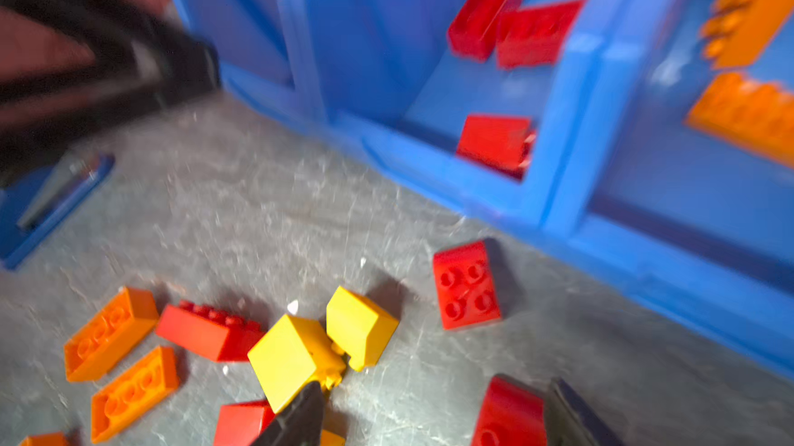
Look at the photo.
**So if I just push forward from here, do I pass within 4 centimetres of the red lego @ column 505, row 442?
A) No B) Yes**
A

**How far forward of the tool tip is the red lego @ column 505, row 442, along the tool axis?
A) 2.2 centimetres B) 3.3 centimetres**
A

